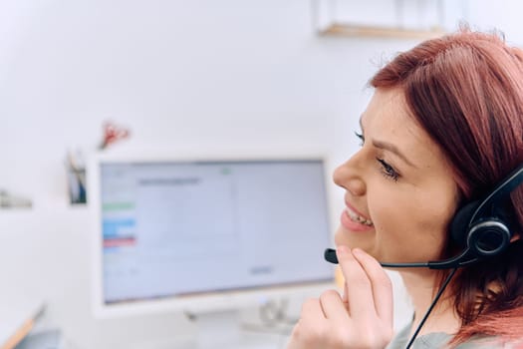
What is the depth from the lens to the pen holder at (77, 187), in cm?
119.5
